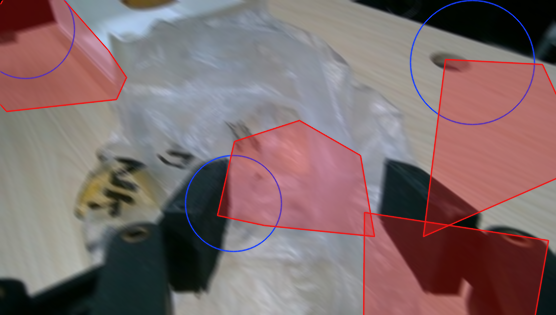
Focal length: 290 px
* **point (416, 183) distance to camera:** 0.08 meters
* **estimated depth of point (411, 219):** 0.08 meters
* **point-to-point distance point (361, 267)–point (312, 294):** 0.04 meters
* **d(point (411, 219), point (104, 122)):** 0.34 meters
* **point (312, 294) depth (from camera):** 0.19 meters
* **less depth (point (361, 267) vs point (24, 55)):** point (361, 267)
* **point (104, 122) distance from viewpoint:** 0.32 meters
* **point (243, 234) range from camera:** 0.21 meters
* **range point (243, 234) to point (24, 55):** 0.47 meters
